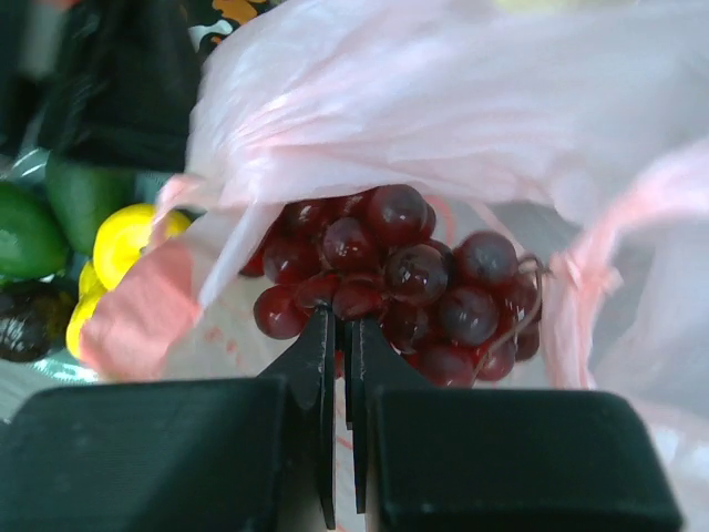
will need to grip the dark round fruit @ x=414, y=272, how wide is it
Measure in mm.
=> 21 millimeters
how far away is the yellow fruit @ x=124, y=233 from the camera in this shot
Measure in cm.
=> 32 centimeters
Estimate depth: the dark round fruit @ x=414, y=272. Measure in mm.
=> 139 millimeters
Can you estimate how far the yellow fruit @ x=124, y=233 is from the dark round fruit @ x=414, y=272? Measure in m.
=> 0.26 meters
